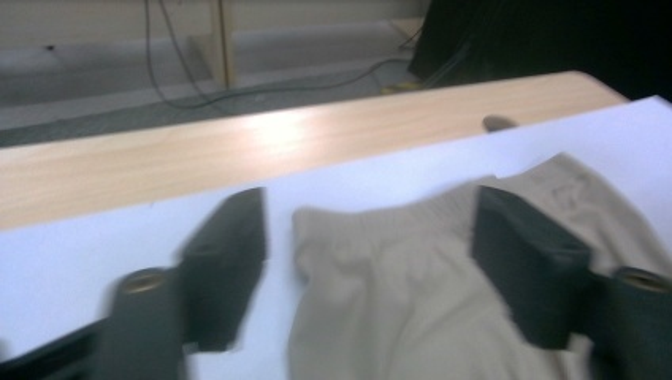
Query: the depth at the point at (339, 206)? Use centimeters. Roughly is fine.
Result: 25 cm
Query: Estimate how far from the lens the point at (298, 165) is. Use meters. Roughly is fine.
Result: 0.29 m
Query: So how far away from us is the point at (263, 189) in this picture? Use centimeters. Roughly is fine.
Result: 25 cm
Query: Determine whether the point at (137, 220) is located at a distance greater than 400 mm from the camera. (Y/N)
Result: N
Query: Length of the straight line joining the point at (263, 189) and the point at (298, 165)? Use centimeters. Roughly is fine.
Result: 5 cm
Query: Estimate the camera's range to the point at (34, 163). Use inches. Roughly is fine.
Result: 10 in
